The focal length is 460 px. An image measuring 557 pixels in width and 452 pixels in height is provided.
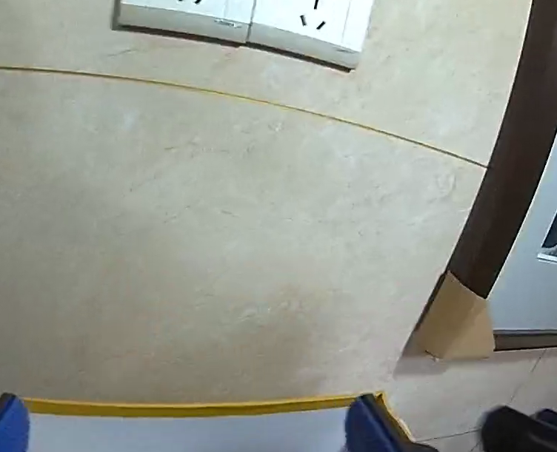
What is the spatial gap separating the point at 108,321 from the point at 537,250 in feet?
1.432

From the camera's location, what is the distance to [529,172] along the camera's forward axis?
0.378 meters

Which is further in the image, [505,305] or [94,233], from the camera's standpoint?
[505,305]

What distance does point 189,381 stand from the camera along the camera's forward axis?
410 millimetres

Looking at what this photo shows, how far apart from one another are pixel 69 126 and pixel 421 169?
0.933 ft

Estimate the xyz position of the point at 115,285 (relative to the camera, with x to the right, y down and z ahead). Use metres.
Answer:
(-0.128, 0.047, 0.340)

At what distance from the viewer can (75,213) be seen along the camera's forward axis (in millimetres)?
304

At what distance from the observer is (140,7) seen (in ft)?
0.838

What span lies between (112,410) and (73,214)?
145 mm

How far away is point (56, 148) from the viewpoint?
0.917 ft

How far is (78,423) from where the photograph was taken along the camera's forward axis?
0.281m

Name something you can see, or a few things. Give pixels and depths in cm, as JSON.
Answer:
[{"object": "beige tiled wall", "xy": [186, 219], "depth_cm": 33.5}, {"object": "yellow-rimmed white box", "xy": [186, 433], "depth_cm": 32.2}]

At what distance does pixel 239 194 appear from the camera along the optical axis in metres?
0.340

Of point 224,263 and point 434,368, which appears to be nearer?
point 224,263

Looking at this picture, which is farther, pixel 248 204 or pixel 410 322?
pixel 410 322

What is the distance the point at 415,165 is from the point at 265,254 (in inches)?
5.95

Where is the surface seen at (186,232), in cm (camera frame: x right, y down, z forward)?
(-7.0, 0.5, 34.0)

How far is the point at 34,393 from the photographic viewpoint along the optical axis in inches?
14.24
